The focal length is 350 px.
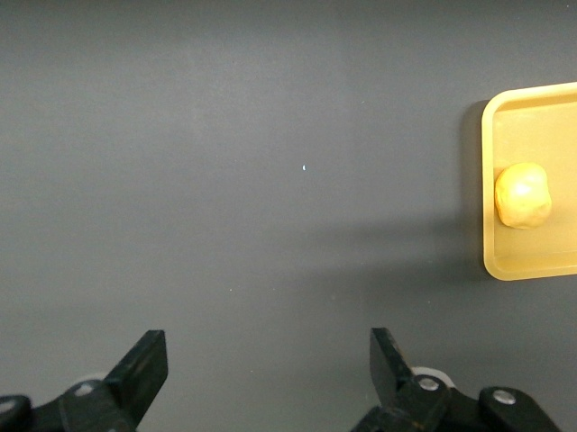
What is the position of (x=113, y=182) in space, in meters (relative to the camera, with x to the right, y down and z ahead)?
(-0.263, -0.056, 0.512)

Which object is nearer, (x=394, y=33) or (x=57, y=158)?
(x=394, y=33)

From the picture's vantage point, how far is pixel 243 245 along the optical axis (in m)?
0.524

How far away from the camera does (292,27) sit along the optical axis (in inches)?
18.43

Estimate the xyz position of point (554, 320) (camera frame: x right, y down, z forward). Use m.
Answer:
(0.403, 0.155, 0.530)

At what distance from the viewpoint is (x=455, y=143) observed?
48.9 centimetres

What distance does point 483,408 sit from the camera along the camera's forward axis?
0.316ft

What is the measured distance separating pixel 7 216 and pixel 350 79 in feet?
1.795

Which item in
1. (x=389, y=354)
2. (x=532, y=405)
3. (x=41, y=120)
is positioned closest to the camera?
(x=532, y=405)

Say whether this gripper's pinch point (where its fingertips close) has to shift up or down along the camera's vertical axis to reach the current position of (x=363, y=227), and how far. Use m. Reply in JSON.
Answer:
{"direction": "up", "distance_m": 0.051}

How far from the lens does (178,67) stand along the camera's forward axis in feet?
1.580

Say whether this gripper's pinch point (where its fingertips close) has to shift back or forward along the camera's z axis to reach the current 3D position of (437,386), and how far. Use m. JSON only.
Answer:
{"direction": "back", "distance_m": 0.062}

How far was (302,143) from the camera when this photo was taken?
0.495 meters

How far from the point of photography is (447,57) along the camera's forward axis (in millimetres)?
469

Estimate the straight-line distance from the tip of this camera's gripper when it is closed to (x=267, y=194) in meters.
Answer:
0.360

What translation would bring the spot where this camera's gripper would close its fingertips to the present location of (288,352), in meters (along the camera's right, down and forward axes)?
(0.007, 0.148, 0.388)

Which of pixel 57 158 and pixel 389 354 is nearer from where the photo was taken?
pixel 389 354

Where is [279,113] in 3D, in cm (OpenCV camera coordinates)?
(-1.6, -14.9, 48.9)

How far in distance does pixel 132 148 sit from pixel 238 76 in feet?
0.607

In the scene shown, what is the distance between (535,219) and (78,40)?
666 millimetres

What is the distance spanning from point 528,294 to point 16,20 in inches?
32.76

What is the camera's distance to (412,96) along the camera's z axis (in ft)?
1.572

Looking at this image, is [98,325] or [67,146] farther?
[98,325]

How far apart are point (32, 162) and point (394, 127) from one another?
20.82 inches

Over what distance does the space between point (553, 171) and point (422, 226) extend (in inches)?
7.69

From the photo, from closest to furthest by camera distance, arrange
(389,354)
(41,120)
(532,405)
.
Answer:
(532,405) → (389,354) → (41,120)

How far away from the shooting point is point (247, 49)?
1.558 feet
